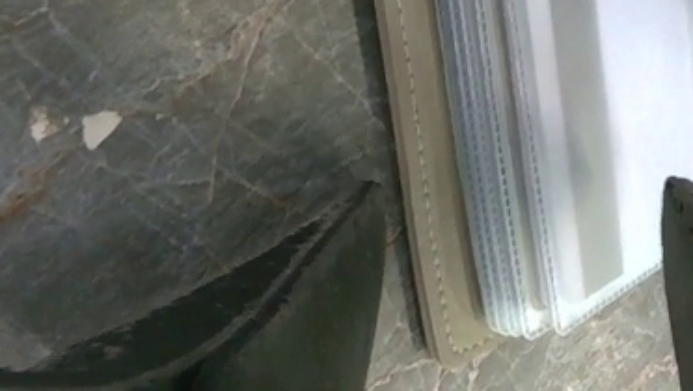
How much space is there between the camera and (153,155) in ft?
0.452

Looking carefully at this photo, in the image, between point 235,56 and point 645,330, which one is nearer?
point 235,56

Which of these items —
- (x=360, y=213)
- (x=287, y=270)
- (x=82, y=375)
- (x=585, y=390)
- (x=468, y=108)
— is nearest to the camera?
(x=82, y=375)

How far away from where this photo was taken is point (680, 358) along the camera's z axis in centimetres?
12.5

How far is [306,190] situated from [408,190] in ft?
0.067

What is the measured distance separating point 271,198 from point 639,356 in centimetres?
11.0

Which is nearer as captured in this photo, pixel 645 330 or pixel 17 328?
pixel 17 328

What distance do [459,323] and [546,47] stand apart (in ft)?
0.196

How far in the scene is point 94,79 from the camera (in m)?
0.131

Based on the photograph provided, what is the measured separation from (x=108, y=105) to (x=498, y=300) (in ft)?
0.268

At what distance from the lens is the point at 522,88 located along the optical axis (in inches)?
5.86

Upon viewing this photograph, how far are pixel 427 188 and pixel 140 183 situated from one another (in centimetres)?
5.2

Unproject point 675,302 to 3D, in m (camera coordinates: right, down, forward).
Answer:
(0.054, 0.018, 0.128)

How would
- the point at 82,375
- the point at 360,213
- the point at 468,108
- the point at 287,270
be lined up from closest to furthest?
the point at 82,375
the point at 287,270
the point at 360,213
the point at 468,108

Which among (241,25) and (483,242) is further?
(483,242)

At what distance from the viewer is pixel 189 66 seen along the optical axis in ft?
0.449

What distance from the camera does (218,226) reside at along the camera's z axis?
0.145 meters

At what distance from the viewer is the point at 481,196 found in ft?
0.522

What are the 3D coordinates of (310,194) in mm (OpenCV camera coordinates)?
(-6, 0, 151)

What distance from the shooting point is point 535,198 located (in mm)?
156

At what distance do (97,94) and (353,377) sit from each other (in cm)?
5.8

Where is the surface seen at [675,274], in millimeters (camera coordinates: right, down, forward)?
(54, 14, 127)

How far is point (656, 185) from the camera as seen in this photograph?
0.557ft
